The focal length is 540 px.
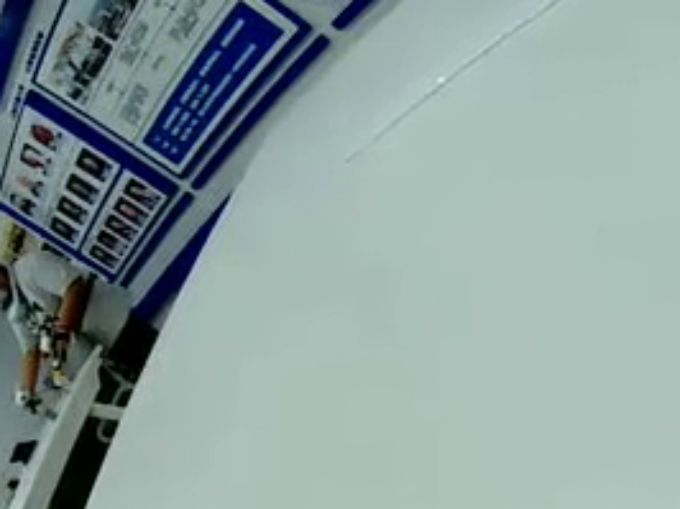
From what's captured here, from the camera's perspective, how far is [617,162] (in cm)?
18.7

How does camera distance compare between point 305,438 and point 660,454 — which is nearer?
point 660,454

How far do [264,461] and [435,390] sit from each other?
0.118m

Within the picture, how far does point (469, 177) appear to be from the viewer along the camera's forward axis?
27.7cm

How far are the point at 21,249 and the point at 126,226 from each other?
1.063 m

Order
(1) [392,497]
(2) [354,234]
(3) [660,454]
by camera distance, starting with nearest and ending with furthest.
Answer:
1. (3) [660,454]
2. (1) [392,497]
3. (2) [354,234]

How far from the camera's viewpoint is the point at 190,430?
1.276 feet

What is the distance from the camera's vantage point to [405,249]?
285 mm

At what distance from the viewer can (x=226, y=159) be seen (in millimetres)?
2685

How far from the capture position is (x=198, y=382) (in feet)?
1.462

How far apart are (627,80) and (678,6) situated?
0.064m

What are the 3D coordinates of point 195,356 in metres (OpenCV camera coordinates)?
(-0.142, 0.097, 0.513)

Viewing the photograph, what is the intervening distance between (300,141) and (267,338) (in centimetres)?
45.3

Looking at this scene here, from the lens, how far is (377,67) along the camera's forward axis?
67.6cm

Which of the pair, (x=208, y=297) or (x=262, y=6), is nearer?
(x=208, y=297)

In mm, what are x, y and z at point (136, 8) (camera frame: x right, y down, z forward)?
(-888, -1144, 2153)

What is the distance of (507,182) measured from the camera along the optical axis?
244 mm

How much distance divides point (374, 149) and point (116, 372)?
200.7 cm

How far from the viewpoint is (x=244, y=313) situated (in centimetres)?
46.0

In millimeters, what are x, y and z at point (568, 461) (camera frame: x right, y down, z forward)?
(61, 52, 126)

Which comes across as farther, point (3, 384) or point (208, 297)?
point (3, 384)

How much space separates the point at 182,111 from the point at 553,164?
254.1 centimetres

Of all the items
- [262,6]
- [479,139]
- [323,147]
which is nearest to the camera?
[479,139]
